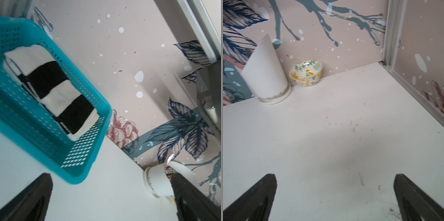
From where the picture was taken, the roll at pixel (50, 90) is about 30.3 cm away.
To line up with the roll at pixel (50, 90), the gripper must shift left.
